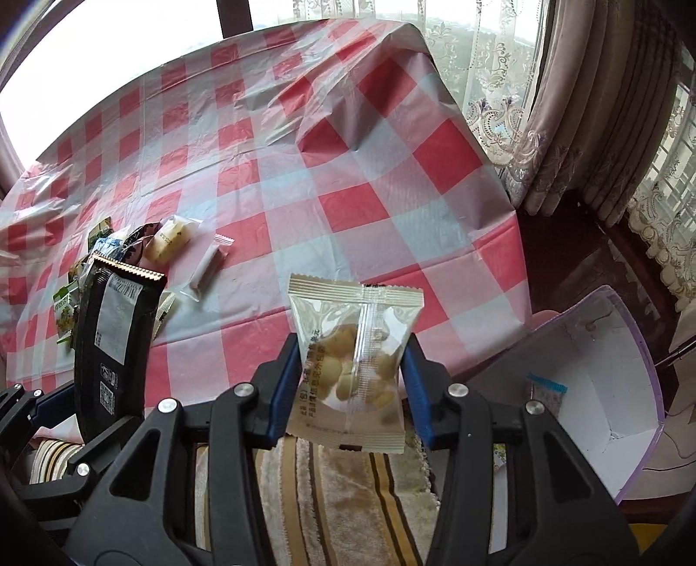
(1) Using depth, how far is the small blue-topped packet at (544, 392) from the striped cushion at (348, 501) in centimeters?
Solution: 29.4 centimetres
(2) distance from point (360, 59) to point (497, 223) in centimeters?
Solution: 23.5 centimetres
(3) How far back from the lens is the small blue-topped packet at (544, 392) in centimeters?
Solution: 25.3 centimetres
(4) Point (360, 59) or point (446, 437): which one is farther away from the camera?
Solution: point (360, 59)
(5) Need to know if point (159, 217) is further from the camera than the striped cushion at (348, 501).
Solution: yes
(6) What's the camera depth reading for point (269, 322) in centimeters?
Solution: 19.3 centimetres
(7) Work out whether point (497, 223) or point (277, 86) is the more distant one.
Solution: point (277, 86)
